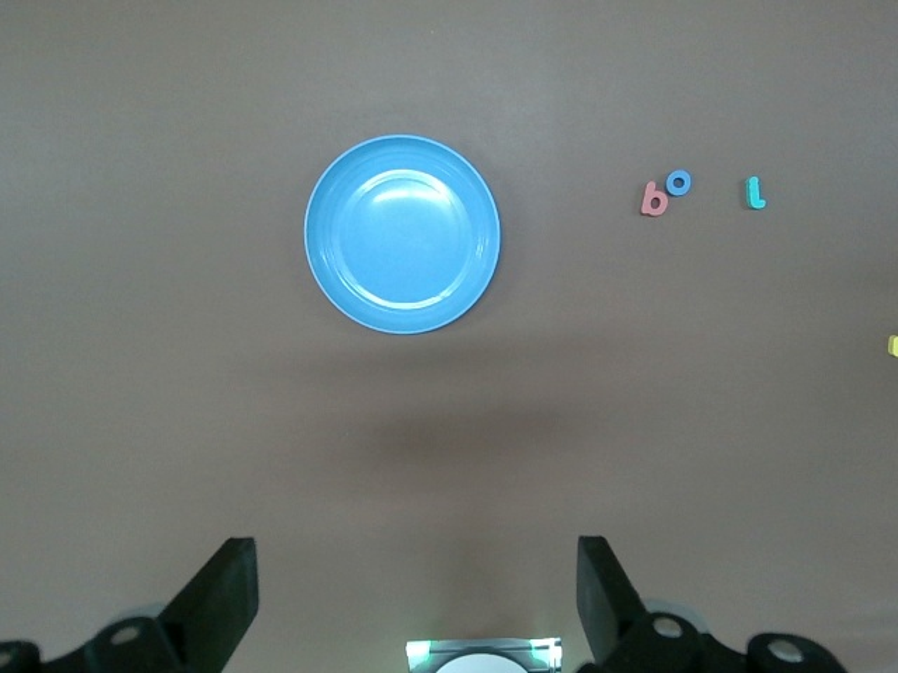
Operator: what's the forward distance to the blue plate at (x=403, y=234) from the fingertips along the tool axis
Robot: 414 millimeters.
Operator: In the gripper frame, where vertically is the blue plate at (x=403, y=234) compared with the gripper's line of pointing?
Robot: Up by 138 millimeters.
Operator: How far do I need to slide sideways to line up with the blue plate at (x=403, y=234)?
Robot: Left by 42 millimeters.
